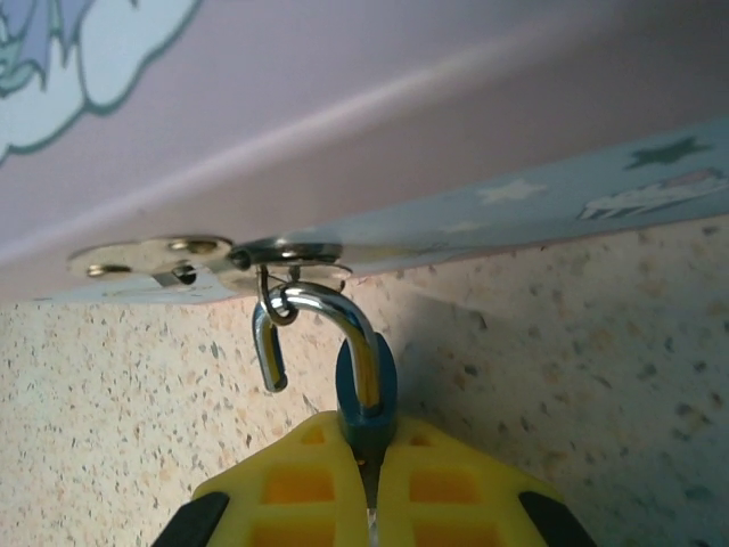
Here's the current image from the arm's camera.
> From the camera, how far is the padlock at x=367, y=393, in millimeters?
79 millimeters
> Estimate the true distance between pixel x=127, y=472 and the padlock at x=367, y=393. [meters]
0.130 meters
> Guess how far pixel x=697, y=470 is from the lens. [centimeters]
7.3 centimeters
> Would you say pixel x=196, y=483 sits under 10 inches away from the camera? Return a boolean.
true
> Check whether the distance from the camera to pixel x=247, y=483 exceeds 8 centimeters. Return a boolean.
false
